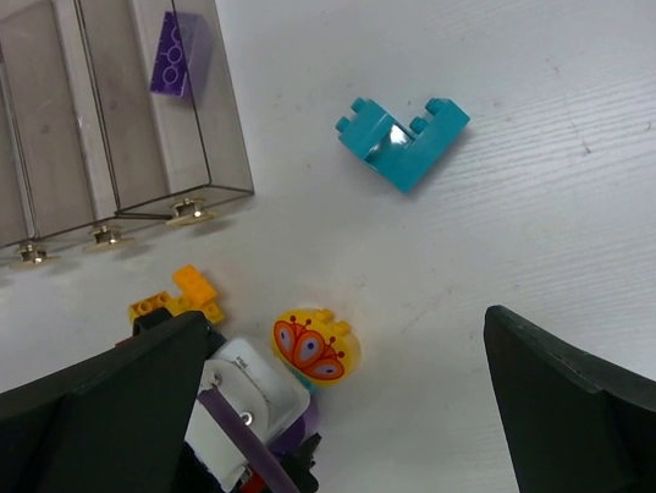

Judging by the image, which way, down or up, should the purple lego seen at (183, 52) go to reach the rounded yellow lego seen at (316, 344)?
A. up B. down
B
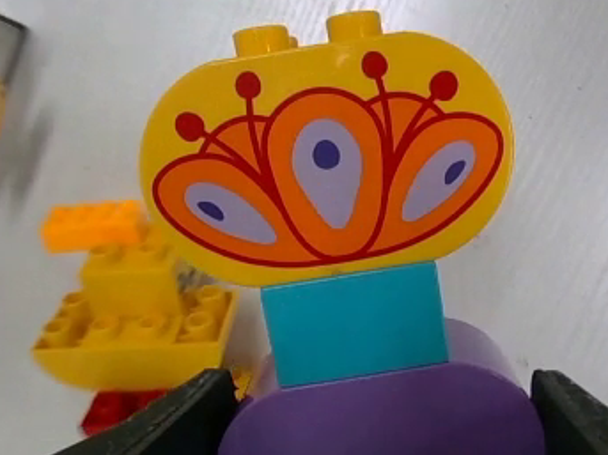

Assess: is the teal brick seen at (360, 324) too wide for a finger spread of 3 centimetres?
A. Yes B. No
B
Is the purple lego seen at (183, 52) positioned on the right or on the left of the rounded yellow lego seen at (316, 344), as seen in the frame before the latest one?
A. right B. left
B
